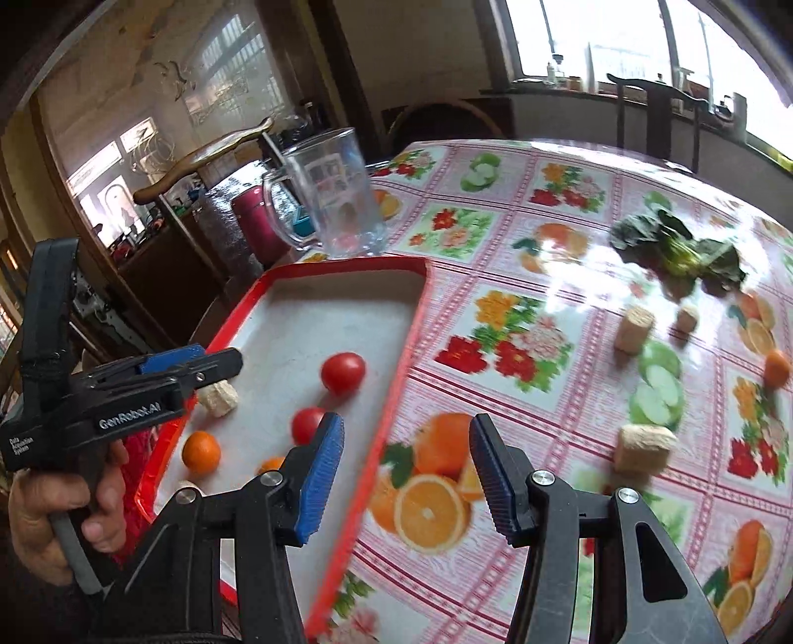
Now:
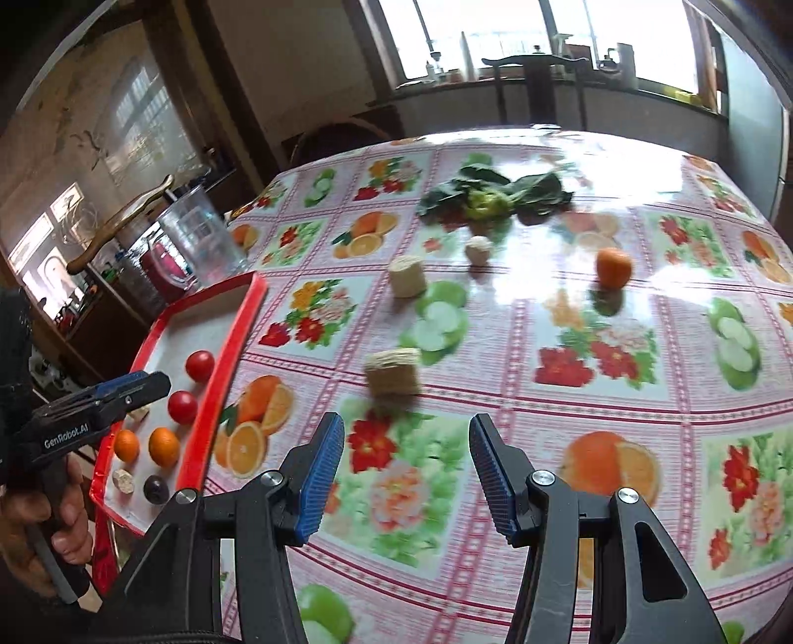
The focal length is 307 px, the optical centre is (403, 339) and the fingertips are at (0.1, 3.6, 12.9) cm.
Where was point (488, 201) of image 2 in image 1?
[692, 261]
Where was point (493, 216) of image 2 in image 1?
[686, 275]
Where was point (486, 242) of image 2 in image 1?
[696, 310]
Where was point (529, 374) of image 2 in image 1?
[724, 463]
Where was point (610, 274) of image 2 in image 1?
[774, 374]
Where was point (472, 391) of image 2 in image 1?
[689, 474]
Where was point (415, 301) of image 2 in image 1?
[636, 359]
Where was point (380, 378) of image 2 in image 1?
[634, 457]
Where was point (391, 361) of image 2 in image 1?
[653, 442]
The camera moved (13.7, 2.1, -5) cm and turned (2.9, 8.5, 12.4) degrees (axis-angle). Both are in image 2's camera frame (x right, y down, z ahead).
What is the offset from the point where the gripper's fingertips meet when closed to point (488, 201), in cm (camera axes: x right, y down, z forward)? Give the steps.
In image 1: (692, 261)
Lens distortion: too large to triangulate
Depth ≈ 27.6 cm
Right of the camera ≈ 8.5 cm
Down from the camera ≈ -13.8 cm
From the fingertips = (right, down, depth) - fingertips = (8.5, -13.8, 27.6) - (0.1, 3.6, 12.9) = (8.4, -17.4, 14.7) cm
Between the fingers? no
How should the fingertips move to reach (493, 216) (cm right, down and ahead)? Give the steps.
In image 1: (686, 275)
Lens distortion: too large to triangulate
Depth ≈ 29.5 cm
Right of the camera ≈ 9.5 cm
Down from the camera ≈ -13.0 cm
From the fingertips = (right, down, depth) - fingertips = (9.5, -13.0, 29.5) - (0.1, 3.6, 12.9) = (9.4, -16.6, 16.6) cm
Between the fingers? no
